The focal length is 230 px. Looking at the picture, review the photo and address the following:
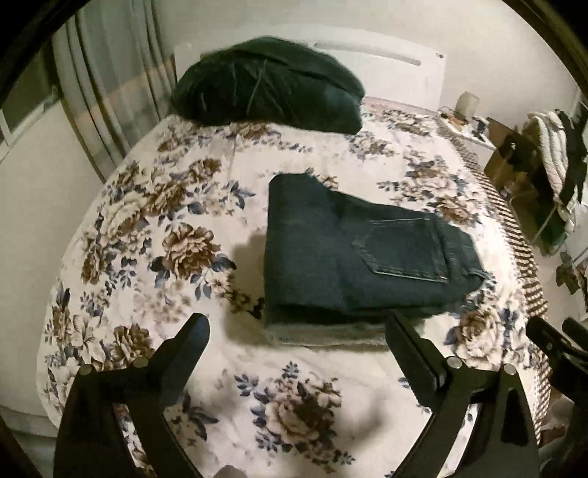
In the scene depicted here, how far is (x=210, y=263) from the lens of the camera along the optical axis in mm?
484

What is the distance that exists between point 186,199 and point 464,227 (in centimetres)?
86.2

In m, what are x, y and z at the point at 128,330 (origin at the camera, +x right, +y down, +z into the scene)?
(-0.378, 0.185, 0.390)

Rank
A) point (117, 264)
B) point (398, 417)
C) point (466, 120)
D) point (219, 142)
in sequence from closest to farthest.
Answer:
point (398, 417) < point (117, 264) < point (219, 142) < point (466, 120)

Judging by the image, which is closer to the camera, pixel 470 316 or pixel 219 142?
pixel 470 316

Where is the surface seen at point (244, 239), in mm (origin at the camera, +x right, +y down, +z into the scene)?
(-114, -23, 522)

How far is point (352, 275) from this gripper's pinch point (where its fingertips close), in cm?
15.1

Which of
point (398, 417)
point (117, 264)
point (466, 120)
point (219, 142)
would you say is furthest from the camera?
point (466, 120)

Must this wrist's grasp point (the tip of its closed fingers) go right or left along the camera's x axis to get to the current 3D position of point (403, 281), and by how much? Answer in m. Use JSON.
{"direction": "right", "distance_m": 0.136}

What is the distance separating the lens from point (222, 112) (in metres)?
0.811

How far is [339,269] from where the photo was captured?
0.882 ft

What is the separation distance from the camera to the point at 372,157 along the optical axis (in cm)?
77.0

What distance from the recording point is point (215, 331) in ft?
1.338

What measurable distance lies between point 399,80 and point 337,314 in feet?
5.705

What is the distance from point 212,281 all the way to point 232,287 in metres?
0.048

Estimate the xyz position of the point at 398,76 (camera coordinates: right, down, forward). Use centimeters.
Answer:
(76.0, -124.3, 113.3)

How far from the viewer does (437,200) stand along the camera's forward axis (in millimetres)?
646

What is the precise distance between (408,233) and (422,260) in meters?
0.050

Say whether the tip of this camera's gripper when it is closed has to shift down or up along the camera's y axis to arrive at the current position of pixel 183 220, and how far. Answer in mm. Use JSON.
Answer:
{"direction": "up", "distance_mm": 110}

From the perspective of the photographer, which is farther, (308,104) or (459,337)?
(308,104)

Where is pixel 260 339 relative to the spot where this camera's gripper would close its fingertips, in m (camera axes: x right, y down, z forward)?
(-0.063, 0.137, 0.272)

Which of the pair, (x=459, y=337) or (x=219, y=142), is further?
(x=219, y=142)

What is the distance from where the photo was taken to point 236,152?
0.710 m

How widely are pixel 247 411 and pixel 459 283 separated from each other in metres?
0.400

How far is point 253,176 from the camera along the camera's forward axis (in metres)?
0.641

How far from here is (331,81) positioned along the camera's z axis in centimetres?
77.8

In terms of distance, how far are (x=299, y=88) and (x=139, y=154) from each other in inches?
28.61
